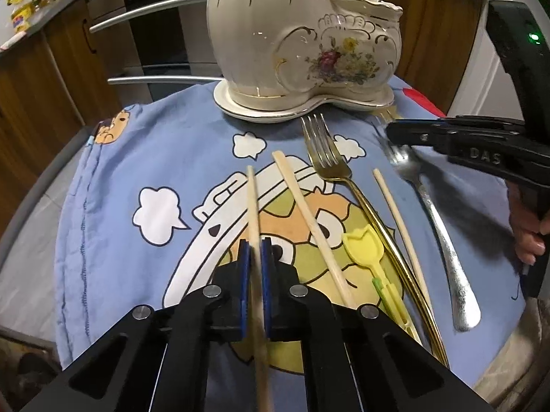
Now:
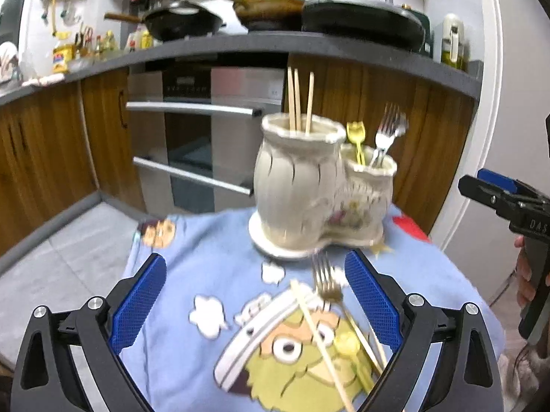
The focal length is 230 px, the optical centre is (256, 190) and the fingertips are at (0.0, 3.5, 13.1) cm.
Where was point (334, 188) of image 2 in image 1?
[316, 14]
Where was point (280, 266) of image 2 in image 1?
[259, 138]
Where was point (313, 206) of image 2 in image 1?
[287, 34]
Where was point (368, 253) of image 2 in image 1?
[379, 120]
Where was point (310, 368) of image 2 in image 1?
[310, 284]
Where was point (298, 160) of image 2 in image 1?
out of view
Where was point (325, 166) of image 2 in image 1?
out of view
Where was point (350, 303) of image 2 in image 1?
[363, 183]
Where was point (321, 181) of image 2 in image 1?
[294, 1]
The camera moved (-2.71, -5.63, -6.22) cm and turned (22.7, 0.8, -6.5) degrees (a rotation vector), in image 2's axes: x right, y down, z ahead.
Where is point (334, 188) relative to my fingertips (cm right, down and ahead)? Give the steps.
Match in image 1: (316, 14)
Lens distortion: too large to triangulate
Estimated depth: about 21.2 cm
Right of the camera: about 7.5 cm
Down from the camera: about -0.3 cm
Offset = (right, down, depth) - fingertips = (7.5, -0.3, 21.2) - (0.0, 3.5, 13.1) = (7.5, -3.8, 8.1) cm
If I closed now, would that point be between the fingertips? no
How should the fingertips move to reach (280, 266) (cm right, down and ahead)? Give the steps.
Match in image 1: (259, 138)
Lens distortion: too large to triangulate
Estimated depth: about 25.5 cm
Right of the camera: about 2.8 cm
Down from the camera: about 8.8 cm
Offset = (right, down, depth) - fingertips = (2.8, 8.8, 25.5) - (0.0, 3.5, 13.1) = (2.8, 5.3, 12.4) cm
If I closed now, would that point be between the fingertips? no
